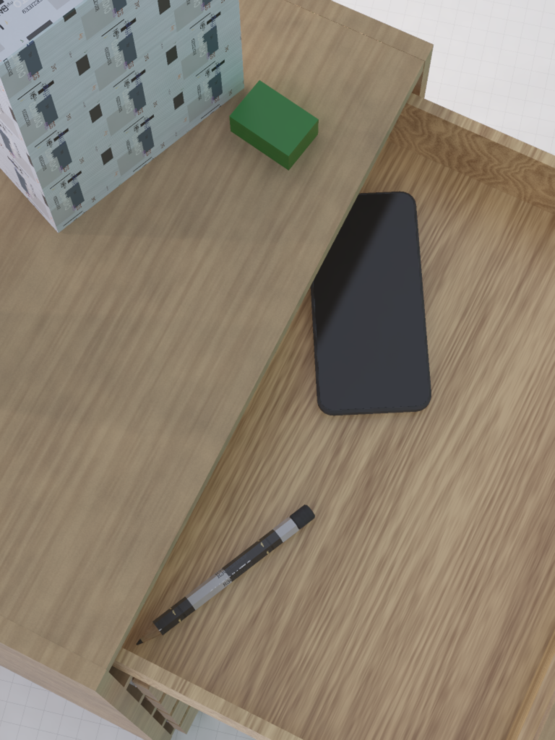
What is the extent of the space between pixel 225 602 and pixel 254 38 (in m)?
0.350

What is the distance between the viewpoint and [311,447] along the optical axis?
0.978 meters

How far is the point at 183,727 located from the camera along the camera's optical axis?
1.244 metres

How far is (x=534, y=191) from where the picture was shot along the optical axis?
100.8 centimetres

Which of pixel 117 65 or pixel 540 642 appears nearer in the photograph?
pixel 117 65

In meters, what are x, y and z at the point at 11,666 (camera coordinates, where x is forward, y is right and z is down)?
(1.189, -0.204, 0.228)

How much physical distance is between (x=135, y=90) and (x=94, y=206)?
0.102m

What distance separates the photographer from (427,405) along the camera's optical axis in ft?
3.225

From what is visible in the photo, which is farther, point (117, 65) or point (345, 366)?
point (345, 366)

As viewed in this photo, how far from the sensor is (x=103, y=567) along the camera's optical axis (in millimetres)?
864

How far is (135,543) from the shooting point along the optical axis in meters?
0.868

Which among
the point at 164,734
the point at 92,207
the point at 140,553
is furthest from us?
the point at 164,734

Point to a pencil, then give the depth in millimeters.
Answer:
(228,573), 944 millimeters

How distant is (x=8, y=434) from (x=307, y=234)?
0.212m

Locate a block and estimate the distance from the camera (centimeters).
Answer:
(274, 125), 92.3 centimeters

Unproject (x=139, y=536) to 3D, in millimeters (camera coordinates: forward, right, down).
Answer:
(869, -77, 94)

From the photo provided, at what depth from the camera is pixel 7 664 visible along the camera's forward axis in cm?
119.1

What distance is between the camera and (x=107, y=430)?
2.912ft

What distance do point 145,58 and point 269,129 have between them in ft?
0.381
